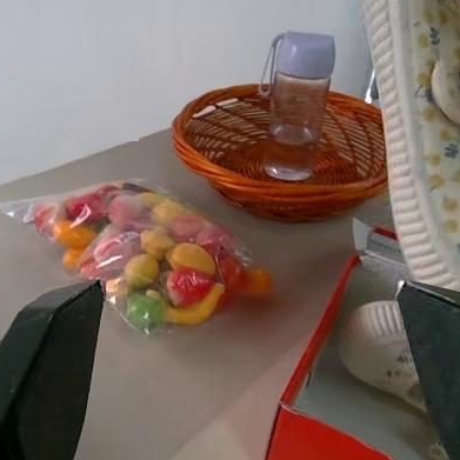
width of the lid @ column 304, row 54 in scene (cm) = 5.4
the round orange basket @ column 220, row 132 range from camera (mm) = 541
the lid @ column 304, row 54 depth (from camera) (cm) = 42.8
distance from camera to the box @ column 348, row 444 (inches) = 8.1
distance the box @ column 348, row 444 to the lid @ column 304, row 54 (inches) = 14.1
